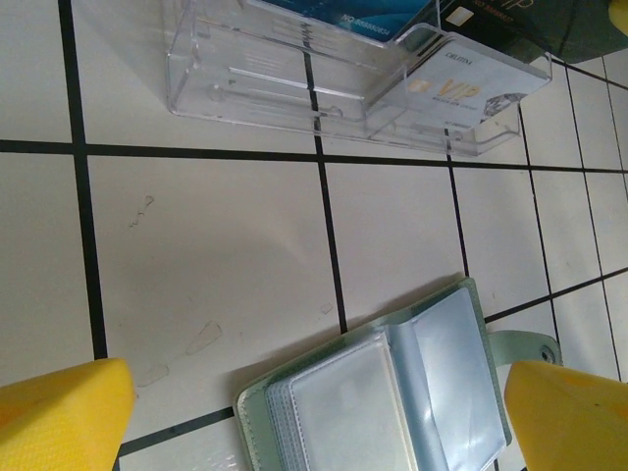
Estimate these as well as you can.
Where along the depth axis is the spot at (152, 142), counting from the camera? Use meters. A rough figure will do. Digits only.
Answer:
0.14
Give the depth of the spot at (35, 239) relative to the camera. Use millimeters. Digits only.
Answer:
119
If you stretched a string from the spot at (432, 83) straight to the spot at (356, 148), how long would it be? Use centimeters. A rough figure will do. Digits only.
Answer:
5
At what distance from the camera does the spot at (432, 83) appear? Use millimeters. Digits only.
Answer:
187
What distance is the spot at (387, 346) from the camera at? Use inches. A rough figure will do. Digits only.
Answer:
7
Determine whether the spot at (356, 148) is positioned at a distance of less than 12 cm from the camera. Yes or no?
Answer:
No
